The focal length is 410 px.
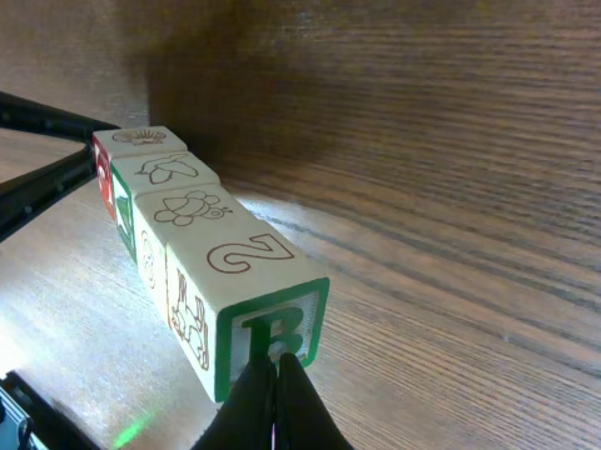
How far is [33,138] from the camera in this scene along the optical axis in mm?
247

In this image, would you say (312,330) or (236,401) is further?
(312,330)

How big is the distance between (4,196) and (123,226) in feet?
0.198

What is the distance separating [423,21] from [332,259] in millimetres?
82

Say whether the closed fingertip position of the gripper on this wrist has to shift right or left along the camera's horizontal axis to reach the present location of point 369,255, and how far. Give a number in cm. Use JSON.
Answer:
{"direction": "right", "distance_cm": 3.1}

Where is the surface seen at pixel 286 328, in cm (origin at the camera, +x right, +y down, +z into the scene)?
(-0.4, 2.4, 9.4)

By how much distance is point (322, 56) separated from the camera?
0.417ft

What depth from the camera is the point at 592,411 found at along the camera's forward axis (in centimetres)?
12.1

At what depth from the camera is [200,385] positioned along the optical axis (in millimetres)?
237

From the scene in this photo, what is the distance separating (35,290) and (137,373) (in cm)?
13.9

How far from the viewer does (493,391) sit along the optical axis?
136 mm

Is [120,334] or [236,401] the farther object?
[120,334]

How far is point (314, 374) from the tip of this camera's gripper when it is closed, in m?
0.091

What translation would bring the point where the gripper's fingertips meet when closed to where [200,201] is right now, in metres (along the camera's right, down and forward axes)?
(-0.022, -0.041, 0.024)

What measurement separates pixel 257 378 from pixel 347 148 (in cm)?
8.2

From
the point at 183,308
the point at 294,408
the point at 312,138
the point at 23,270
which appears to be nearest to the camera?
the point at 294,408

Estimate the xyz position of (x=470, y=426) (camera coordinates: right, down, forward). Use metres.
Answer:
(0.059, 0.070, 0.145)

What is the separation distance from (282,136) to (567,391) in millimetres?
118

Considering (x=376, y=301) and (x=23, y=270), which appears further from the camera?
(x=23, y=270)

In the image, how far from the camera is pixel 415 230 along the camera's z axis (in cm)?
13.1

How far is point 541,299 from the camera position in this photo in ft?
0.386

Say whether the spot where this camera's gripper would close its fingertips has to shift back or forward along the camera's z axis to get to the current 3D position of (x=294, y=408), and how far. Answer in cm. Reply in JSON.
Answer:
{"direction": "back", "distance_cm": 2.8}

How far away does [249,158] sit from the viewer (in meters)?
0.157

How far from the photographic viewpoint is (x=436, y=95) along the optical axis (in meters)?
0.114

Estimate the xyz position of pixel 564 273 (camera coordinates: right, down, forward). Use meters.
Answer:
(0.070, 0.013, 0.112)

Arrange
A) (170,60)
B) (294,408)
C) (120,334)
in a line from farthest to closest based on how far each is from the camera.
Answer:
(120,334) → (170,60) → (294,408)
